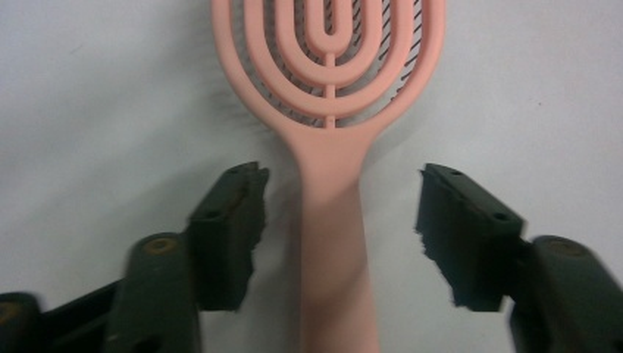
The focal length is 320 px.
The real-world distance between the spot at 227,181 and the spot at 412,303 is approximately 10 centimetres.
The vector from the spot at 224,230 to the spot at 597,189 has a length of 17 centimetres.
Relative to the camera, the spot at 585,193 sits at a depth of 15 centimetres.
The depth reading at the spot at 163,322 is 5 centimetres.
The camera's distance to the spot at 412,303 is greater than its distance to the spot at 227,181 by 5 centimetres.
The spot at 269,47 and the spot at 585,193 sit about 16 centimetres from each other.
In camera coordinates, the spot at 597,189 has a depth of 15 centimetres.
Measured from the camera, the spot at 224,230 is 7 centimetres away.
